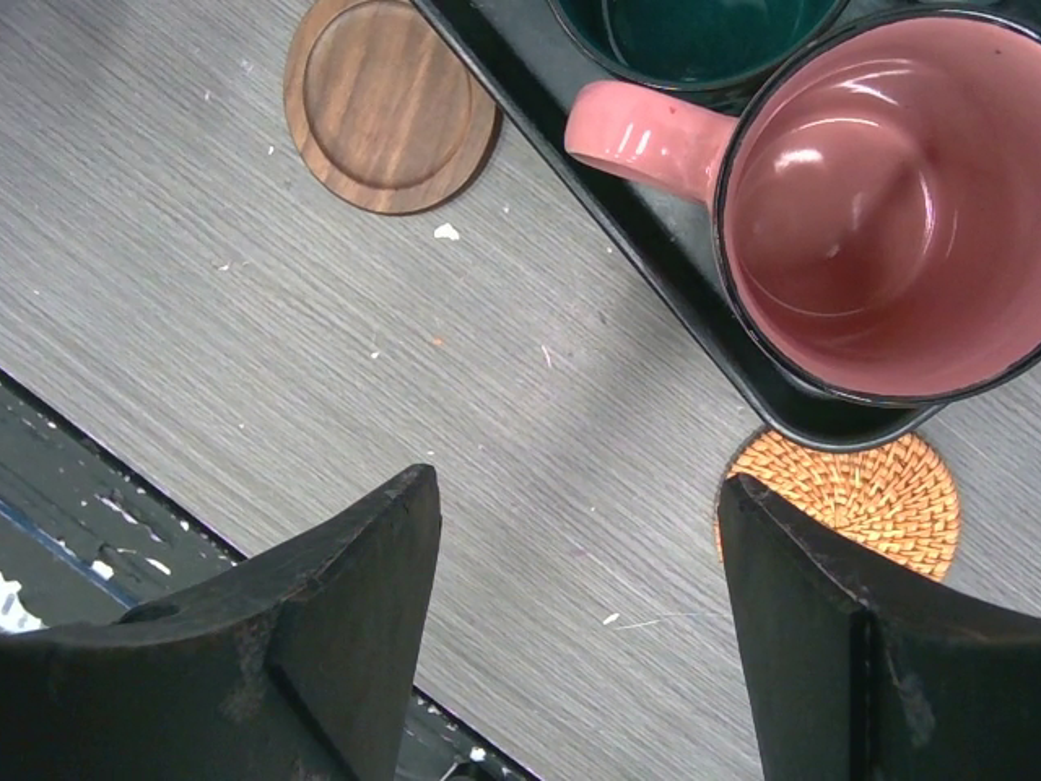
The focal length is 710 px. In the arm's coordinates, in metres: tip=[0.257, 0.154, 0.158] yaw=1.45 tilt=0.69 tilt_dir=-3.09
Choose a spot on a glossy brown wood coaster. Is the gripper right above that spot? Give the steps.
Glossy brown wood coaster: pixel (391, 113)
Going straight down, the gripper lands at: (633, 373)
Offset right in the picture ≈ -0.097 m
Offset up in the picture ≈ 0.104 m
Picture right, in the arm's axes = (cos(yaw), sin(yaw)) = (cos(1.45), sin(1.45)) = (0.121, 0.993)
Picture up, in the arm's axes = (-sin(yaw), cos(yaw)) = (-0.993, 0.121)
Move = offset right × picture right + offset up × picture up = -0.097 × (0.121, 0.993) + 0.104 × (-0.993, 0.121) = (-0.115, -0.084) m
Goal = tip + move = (0.257, 0.154) + (-0.115, -0.084) = (0.142, 0.070) m
Length of the move = √((-0.115)² + (-0.084)²) = 0.142 m
Lined up (within 0.02 m)? 0.142 ≥ 0.02, so no
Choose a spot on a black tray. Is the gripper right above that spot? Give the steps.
Black tray: pixel (516, 49)
Going straight down, the gripper lands at: (633, 373)
Offset right in the picture ≈ -0.045 m
Offset up in the picture ≈ 0.125 m
Picture right, in the arm's axes = (cos(yaw), sin(yaw)) = (cos(1.45), sin(1.45)) = (0.121, 0.993)
Picture up, in the arm's axes = (-sin(yaw), cos(yaw)) = (-0.993, 0.121)
Move = offset right × picture right + offset up × picture up = -0.045 × (0.121, 0.993) + 0.125 × (-0.993, 0.121) = (-0.130, -0.030) m
Goal = tip + move = (0.257, 0.154) + (-0.130, -0.030) = (0.127, 0.124) m
Length of the move = √((-0.130)² + (-0.030)²) = 0.133 m
Lined up (within 0.02 m)? 0.133 ≥ 0.02, so no
